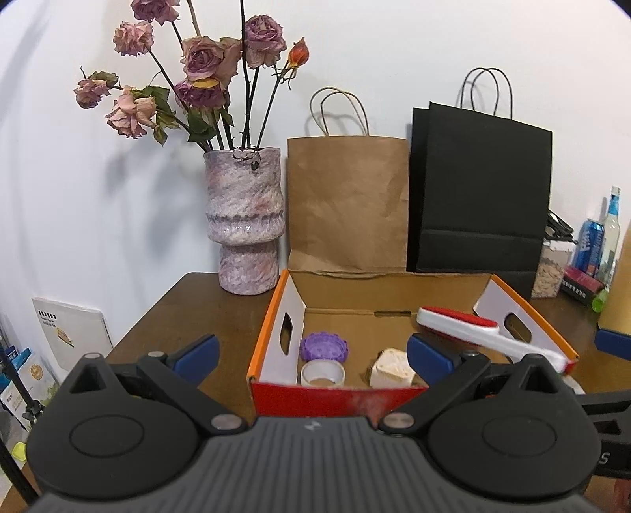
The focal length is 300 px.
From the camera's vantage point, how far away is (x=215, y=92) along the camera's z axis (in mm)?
303

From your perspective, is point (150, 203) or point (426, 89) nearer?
point (426, 89)

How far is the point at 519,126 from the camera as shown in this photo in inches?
14.03

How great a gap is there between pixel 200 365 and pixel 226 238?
33.9 centimetres

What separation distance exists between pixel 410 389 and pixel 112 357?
1.167 ft

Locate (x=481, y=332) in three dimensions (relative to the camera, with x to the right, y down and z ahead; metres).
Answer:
(0.183, 0.076, 0.279)

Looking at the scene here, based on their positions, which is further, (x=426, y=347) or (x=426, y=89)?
(x=426, y=89)

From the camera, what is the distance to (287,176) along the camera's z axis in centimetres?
50.2

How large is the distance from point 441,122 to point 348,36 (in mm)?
241

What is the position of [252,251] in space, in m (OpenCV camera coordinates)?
(-0.098, -0.020, 0.463)

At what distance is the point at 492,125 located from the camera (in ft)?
1.201

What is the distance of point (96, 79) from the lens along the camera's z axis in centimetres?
31.2

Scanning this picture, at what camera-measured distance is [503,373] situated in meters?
0.079

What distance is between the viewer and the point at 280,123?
48.7cm

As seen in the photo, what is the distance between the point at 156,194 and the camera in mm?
547

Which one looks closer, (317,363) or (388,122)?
(317,363)

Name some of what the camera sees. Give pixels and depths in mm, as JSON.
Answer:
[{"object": "purple ridged lid", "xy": [324, 346], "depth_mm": 324}, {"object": "brown worktop", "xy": [189, 312], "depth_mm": 428}, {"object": "cream cube", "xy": [392, 369], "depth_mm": 271}, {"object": "cardboard box", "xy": [394, 304], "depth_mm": 427}, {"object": "brown paper bag", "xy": [349, 201], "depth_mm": 465}, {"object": "black paper bag", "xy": [479, 190], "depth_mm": 400}]

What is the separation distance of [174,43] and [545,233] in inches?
31.76
